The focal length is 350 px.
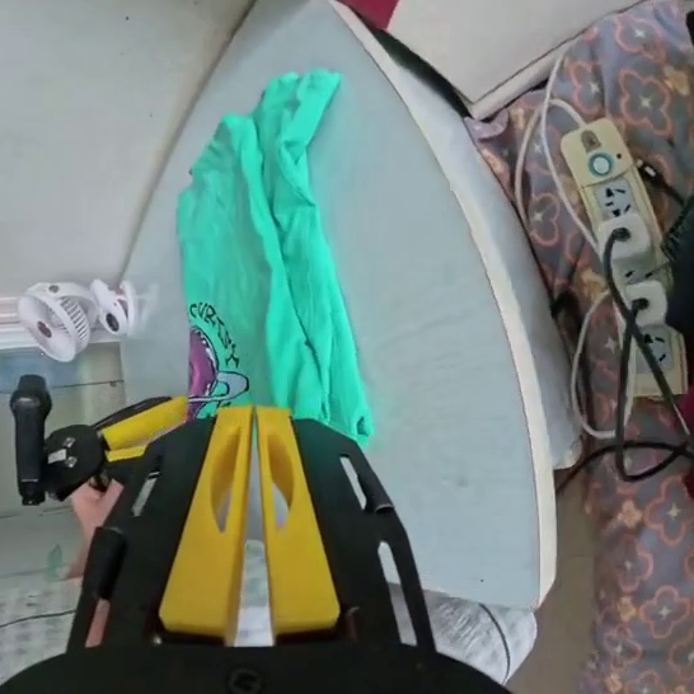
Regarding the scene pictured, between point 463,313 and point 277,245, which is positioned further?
point 277,245

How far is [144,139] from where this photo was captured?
1.610ft

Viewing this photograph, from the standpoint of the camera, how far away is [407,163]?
232 millimetres

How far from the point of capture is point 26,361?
2.468 feet

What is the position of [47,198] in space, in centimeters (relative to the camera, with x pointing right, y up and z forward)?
(-52.9, 30.9, 47.9)

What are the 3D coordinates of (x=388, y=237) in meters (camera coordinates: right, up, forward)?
(0.031, 0.075, 0.246)

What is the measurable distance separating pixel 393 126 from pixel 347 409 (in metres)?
0.207

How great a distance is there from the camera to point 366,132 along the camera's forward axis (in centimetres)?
25.5

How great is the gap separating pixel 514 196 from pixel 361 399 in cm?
36.4

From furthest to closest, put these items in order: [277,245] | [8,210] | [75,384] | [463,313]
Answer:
[75,384]
[8,210]
[277,245]
[463,313]

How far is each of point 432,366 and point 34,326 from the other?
2.817 feet

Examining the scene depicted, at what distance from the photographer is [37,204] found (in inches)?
18.62

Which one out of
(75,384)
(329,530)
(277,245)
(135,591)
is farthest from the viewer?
(75,384)

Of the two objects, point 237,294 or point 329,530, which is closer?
point 329,530

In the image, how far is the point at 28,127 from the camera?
0.336m

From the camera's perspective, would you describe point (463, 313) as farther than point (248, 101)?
No

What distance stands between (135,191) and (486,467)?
73.6 cm

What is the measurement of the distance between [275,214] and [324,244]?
0.193 ft

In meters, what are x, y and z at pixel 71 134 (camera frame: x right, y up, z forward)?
(-0.398, 0.365, 0.398)

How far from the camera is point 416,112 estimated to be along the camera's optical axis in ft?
0.746

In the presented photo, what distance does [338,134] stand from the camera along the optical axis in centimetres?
27.5

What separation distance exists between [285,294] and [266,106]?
0.194 m

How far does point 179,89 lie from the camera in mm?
434
